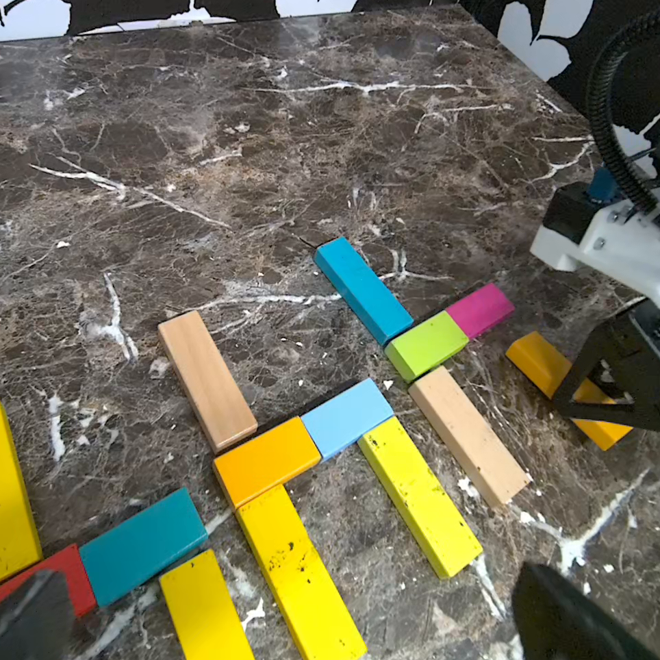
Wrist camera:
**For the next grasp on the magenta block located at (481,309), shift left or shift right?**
right

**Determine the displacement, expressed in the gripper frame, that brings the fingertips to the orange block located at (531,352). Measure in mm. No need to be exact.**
right: 190 mm, then down: 89 mm, then forward: 244 mm

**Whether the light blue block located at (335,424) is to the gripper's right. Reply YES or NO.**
YES

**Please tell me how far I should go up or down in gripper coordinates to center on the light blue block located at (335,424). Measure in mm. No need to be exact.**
down: 100 mm

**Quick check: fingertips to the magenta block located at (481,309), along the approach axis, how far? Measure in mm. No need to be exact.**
276 mm

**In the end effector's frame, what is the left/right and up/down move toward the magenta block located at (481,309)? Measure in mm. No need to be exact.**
right: 160 mm, then down: 71 mm

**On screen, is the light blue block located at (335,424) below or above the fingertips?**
above

